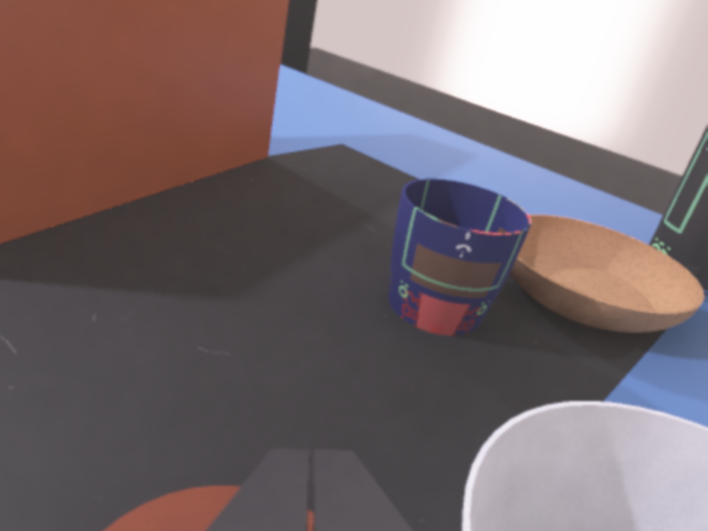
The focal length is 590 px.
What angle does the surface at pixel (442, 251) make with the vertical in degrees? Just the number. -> 4
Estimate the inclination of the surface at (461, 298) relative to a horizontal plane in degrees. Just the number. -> 82
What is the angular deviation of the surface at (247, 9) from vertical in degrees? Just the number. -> 0
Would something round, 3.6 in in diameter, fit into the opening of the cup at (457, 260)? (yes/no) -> No.
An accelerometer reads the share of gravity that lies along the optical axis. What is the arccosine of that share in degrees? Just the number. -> 62
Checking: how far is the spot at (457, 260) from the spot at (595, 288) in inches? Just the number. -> 5.1
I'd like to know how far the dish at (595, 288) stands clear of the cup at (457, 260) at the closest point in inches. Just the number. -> 0.7
